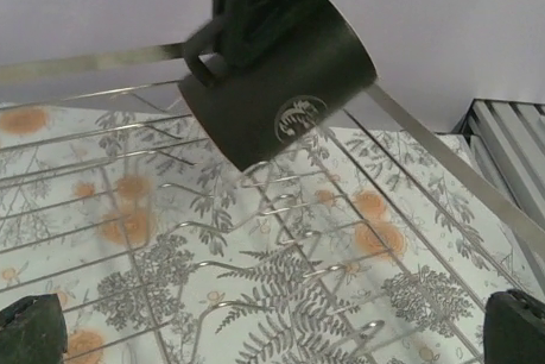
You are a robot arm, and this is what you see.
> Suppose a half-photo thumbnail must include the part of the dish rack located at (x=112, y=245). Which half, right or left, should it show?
left
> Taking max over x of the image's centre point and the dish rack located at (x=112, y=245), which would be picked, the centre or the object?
the centre
